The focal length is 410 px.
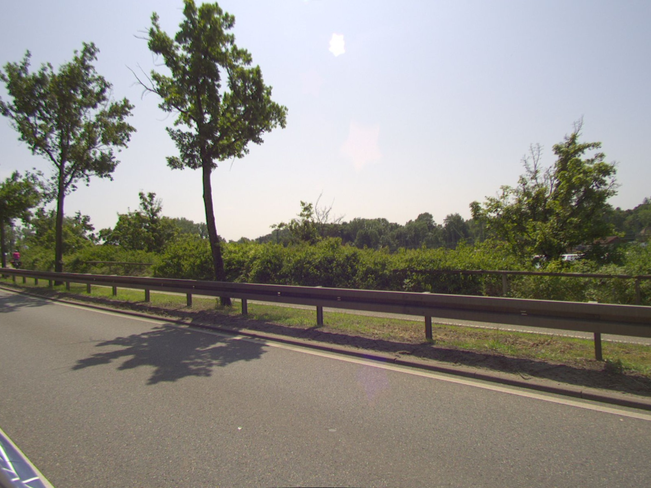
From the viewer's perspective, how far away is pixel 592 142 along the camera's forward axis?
10.5m

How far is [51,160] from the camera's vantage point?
1694 centimetres

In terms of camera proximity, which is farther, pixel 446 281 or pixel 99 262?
pixel 99 262

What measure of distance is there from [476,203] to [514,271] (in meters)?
3.01

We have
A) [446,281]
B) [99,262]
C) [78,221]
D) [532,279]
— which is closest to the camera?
[532,279]

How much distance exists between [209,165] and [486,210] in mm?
7500

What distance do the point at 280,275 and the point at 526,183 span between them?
744 cm

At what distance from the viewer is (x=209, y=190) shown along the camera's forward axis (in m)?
9.57

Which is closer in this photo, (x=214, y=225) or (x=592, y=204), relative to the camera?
(x=214, y=225)

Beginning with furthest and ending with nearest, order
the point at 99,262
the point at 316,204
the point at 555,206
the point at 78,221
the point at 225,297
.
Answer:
the point at 78,221 → the point at 99,262 → the point at 316,204 → the point at 555,206 → the point at 225,297

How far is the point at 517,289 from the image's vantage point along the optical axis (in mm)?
8736

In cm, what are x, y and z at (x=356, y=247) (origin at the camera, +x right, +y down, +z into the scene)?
(97, 10, 1297)

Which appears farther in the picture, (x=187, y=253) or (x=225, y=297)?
(x=187, y=253)

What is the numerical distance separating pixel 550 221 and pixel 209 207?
28.8 feet

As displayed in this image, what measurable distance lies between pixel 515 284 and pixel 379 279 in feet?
11.4

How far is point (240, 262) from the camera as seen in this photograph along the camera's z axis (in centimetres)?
1437

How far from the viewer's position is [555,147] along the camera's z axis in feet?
35.0

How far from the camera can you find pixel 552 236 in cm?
937

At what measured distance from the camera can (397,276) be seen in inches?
417

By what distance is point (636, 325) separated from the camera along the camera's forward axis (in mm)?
3976

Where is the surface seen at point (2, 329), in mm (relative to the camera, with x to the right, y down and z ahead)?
(-6464, 1662, 8026)

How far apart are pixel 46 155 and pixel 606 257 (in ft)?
65.5

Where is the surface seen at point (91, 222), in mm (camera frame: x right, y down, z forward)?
(-30756, -2775, 52803)
